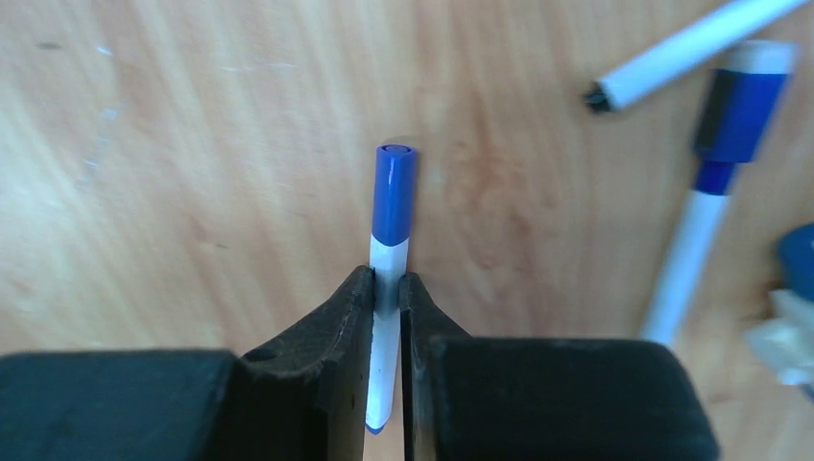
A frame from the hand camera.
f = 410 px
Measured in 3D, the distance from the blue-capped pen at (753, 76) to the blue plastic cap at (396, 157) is 9.3 cm.
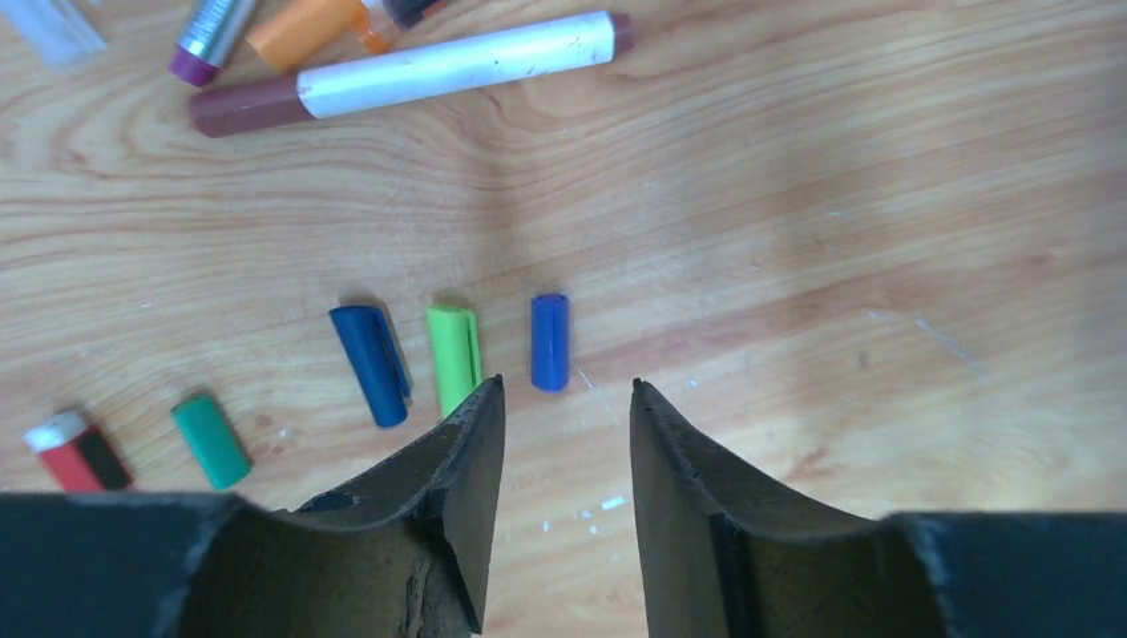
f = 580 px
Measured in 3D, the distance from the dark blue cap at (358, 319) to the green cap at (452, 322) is 2.8 cm.
